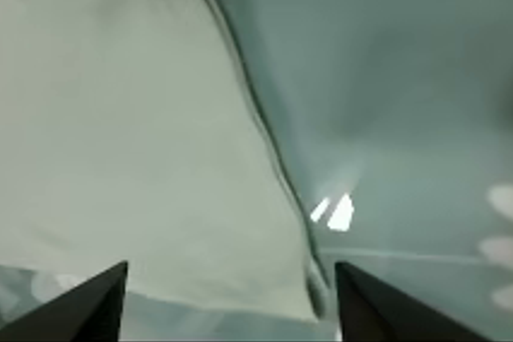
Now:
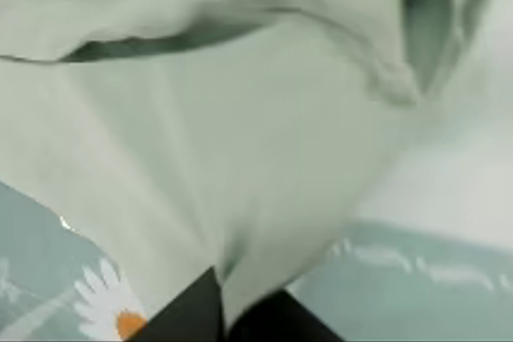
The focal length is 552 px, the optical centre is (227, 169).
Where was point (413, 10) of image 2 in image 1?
out of view
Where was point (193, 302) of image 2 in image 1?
on the gripper
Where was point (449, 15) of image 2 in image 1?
out of view
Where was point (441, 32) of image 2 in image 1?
out of view
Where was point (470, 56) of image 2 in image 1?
out of view
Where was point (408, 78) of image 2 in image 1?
out of view
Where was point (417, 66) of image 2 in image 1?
out of view
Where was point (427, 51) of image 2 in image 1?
out of view
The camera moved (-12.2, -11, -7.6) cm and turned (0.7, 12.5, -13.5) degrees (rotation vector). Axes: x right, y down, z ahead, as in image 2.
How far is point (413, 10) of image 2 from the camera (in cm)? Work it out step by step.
In image 1: out of view, so can't triangulate
Estimated depth ≈ 20.8 cm
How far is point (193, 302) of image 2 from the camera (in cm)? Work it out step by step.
In image 1: it moves with the camera, so can't triangulate
Estimated depth ≈ 15.6 cm
